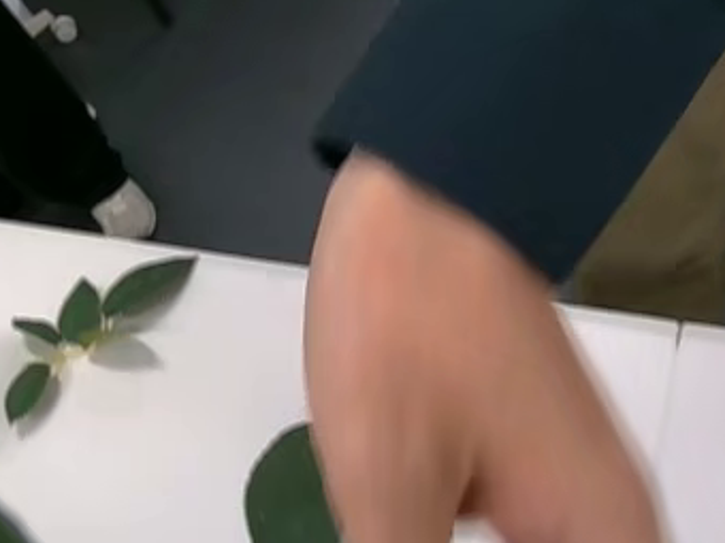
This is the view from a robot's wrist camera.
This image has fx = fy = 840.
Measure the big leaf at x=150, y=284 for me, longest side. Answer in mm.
72 mm
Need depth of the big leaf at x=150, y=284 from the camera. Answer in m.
0.60 m
